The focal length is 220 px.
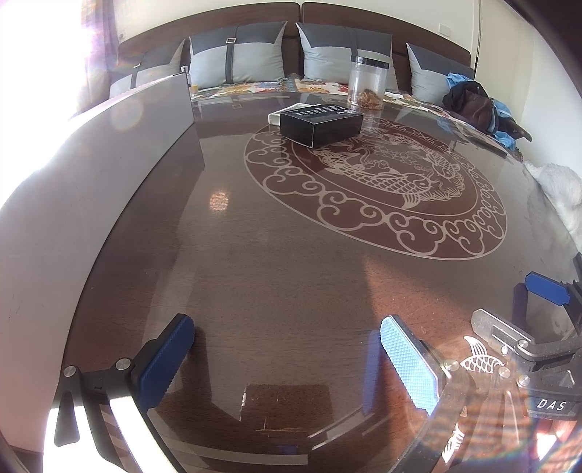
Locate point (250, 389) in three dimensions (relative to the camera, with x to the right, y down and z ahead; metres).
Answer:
(-0.017, 0.067, 0.094)

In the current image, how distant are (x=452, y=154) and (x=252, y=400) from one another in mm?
419

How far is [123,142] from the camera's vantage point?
0.529ft

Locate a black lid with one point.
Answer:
(370,62)

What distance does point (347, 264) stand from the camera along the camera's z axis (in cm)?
13.9

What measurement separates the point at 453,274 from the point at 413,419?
0.11m

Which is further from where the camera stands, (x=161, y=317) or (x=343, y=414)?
(x=161, y=317)

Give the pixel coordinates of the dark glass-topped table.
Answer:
[276, 262]

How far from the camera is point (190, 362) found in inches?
3.97

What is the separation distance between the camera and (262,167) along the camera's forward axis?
213 mm

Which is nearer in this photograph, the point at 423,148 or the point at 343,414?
the point at 343,414

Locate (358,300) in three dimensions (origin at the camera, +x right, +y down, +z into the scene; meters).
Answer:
(0.043, 0.028, 0.124)

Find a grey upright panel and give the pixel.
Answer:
(84, 174)

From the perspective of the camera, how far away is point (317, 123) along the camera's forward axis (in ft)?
0.70

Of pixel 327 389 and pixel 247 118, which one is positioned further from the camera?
pixel 247 118

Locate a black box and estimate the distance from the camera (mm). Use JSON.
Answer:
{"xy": [322, 122], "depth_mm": 216}

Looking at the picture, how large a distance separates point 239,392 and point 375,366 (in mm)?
70

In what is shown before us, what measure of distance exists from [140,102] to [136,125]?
0.03 m

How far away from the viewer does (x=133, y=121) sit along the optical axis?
16.9 cm

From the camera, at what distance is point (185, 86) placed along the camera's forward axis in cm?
26.7

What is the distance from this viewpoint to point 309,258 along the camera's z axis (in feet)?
0.47
